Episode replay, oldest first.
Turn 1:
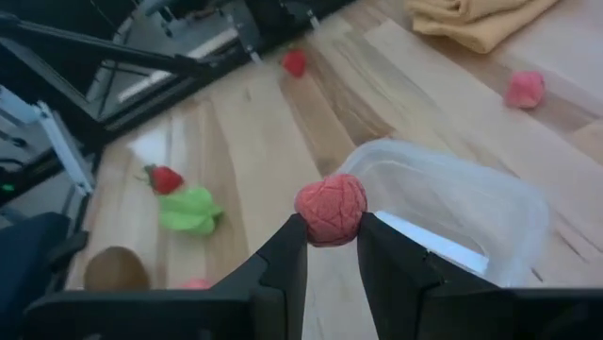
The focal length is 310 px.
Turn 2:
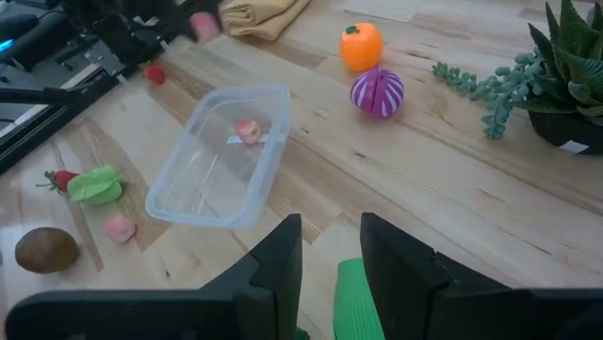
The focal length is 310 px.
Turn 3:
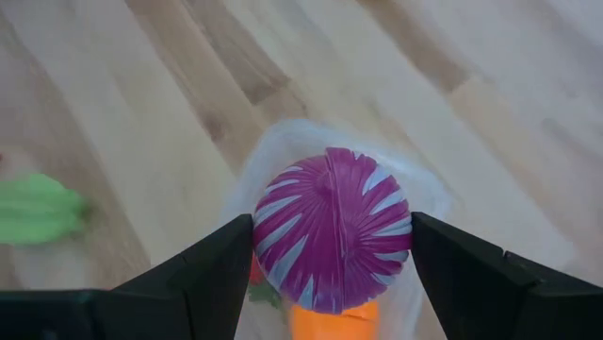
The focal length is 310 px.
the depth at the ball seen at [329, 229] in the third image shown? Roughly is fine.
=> Approximately 9 cm.
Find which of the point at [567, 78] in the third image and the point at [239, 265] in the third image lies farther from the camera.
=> The point at [567, 78] in the third image is farther.
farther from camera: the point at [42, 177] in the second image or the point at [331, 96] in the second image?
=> The point at [42, 177] in the second image is deeper.
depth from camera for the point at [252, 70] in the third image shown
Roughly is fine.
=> I'd say 27 cm.
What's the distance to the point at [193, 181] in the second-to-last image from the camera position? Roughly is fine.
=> Roughly 37 cm from the viewpoint.
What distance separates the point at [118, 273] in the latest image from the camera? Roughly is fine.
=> Somewhere near 23 cm.
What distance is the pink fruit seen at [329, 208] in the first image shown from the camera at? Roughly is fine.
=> About 10 cm.
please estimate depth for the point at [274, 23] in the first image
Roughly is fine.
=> Estimated at 48 cm.
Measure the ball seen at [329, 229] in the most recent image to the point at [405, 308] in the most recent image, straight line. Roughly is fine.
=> The distance is about 16 cm.
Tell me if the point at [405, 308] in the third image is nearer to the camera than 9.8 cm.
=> No.
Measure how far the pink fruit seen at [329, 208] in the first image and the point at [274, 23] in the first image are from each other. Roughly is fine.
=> approx 45 cm
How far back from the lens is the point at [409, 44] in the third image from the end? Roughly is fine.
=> 36 cm.
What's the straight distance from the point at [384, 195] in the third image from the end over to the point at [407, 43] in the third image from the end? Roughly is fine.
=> Just about 22 cm.
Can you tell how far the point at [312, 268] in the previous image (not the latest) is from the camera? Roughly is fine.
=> It's roughly 27 cm from the lens.
